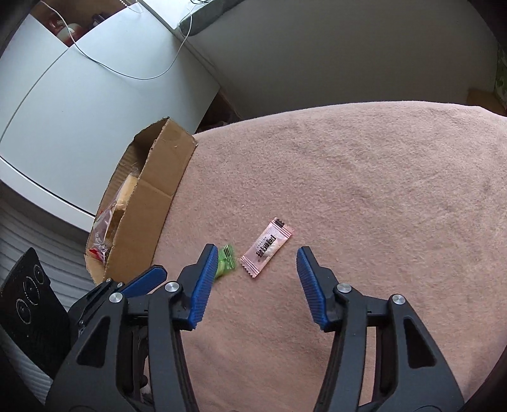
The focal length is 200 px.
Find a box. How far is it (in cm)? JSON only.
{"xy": [159, 153], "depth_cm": 22.8}
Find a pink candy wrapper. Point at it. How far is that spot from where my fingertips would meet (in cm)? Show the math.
Where the fingertips would meet: pixel (256, 254), depth ≈ 12.9 cm
Pink candy wrapper: pixel (277, 234), depth ≈ 15.6 cm
Forward = object depth - fingertip depth = 15.6 - 12.9 = 2.7 cm
Right of the fingertips ≈ 1.7 cm
Down from the fingertips ≈ -0.9 cm
Total distance = √(forward² + right² + down²) = √(2.7² + 1.7² + (-0.9)²) = 3.3 cm
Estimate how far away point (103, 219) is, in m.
0.227
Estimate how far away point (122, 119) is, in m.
0.394
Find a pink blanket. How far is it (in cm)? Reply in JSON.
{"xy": [395, 193], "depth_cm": 11.9}
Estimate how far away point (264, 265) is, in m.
0.151
